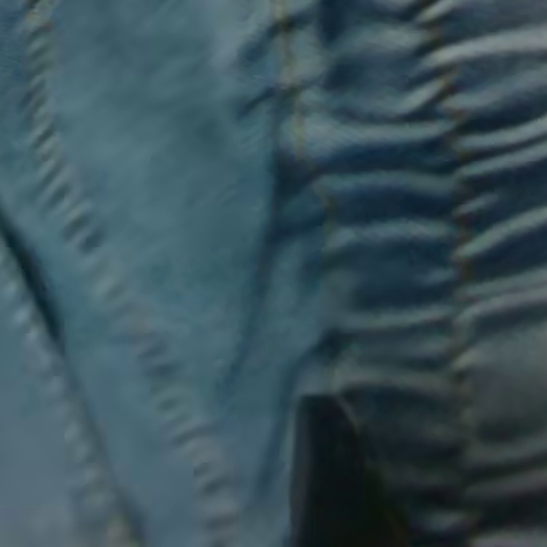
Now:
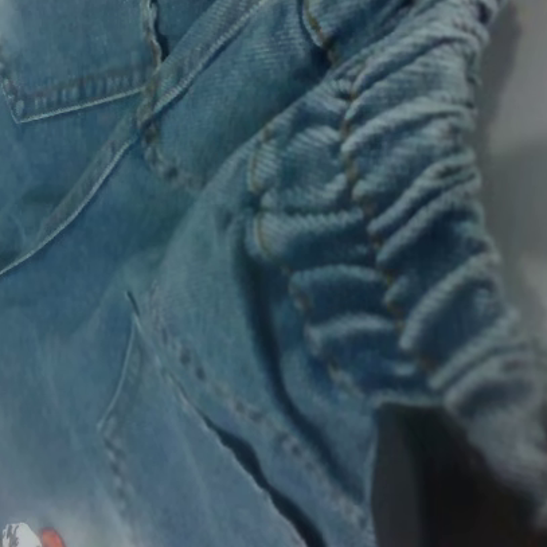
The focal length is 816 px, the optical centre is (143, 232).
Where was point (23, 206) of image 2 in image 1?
out of view
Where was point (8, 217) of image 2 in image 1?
out of view
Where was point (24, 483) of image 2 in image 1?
out of view
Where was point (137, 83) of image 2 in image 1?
out of view
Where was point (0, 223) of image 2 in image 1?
out of view
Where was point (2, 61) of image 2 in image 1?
out of view
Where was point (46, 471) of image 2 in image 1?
out of view
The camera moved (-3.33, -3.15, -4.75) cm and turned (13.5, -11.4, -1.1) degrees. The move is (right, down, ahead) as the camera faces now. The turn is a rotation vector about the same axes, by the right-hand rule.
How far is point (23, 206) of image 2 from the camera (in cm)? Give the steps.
Match in image 1: out of view, so can't triangulate
Depth ≈ 35.4 cm
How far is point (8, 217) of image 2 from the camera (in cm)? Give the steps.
Match in image 1: out of view, so can't triangulate
Depth ≈ 36.4 cm
